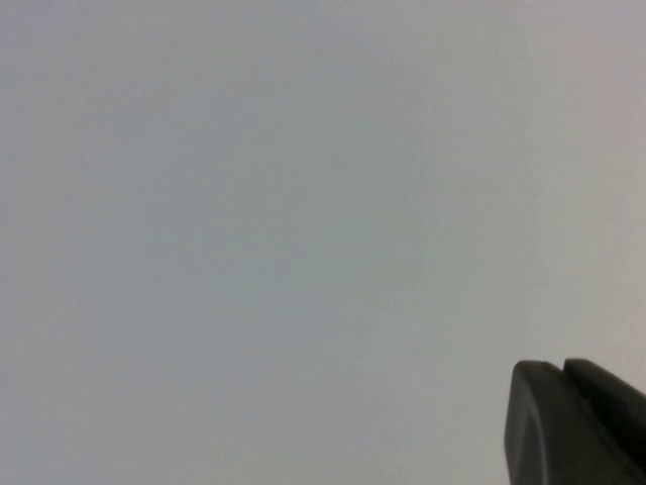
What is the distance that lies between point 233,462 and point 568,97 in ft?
1.279

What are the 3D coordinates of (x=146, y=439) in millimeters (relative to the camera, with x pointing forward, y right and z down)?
(503, -141, 154)

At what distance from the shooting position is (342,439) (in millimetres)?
502

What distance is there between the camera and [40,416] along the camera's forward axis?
0.502 metres

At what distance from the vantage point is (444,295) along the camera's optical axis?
0.487 metres

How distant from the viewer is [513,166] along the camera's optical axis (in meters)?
0.472

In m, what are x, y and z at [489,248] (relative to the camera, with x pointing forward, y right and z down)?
(0.481, 0.134, -0.002)

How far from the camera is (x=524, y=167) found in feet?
1.548

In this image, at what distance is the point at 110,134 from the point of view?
467 millimetres

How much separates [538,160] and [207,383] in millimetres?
315

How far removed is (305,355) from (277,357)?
0.023 meters

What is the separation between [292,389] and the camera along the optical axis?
1.632 feet

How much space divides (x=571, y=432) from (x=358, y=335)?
0.410 m

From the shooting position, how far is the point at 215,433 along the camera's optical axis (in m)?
0.502

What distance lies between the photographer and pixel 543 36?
45.6 cm

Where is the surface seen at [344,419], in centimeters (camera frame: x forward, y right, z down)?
(50.0, 2.1, 13.8)

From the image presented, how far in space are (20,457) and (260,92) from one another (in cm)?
35.6

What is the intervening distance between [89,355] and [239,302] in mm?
129
